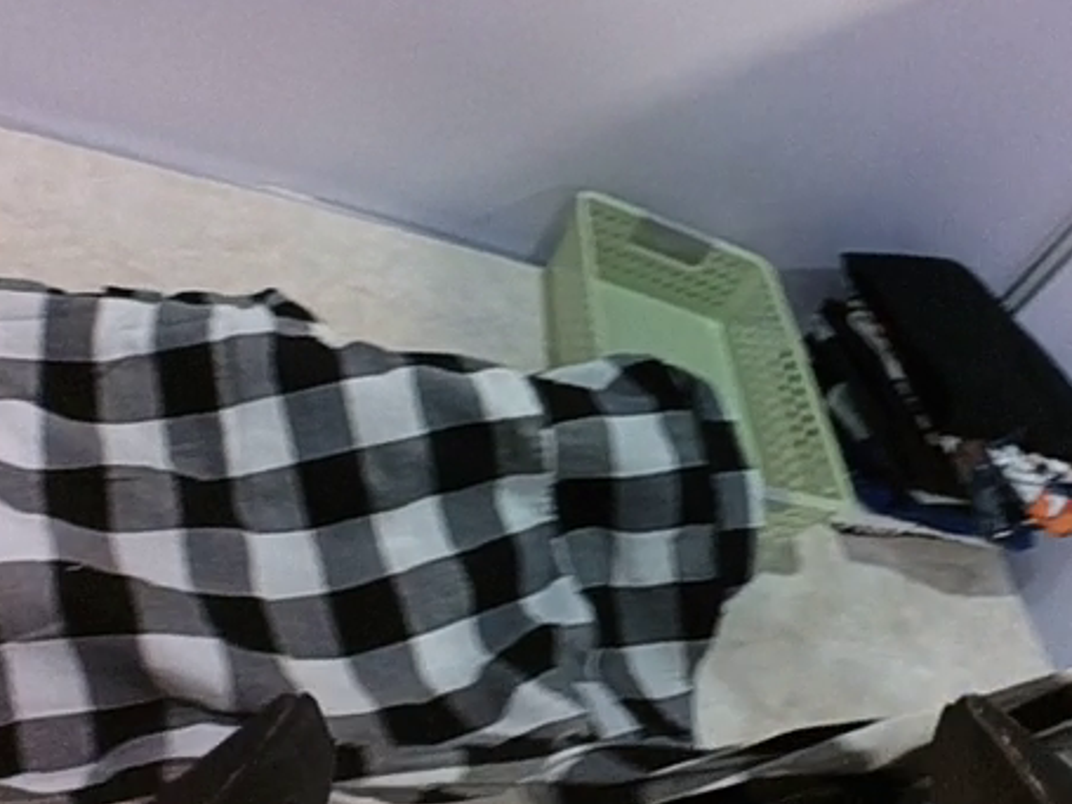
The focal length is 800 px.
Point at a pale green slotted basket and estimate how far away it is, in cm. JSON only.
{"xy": [637, 284], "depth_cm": 76.6}
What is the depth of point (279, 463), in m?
0.429
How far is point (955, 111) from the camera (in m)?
0.719
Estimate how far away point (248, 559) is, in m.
0.399
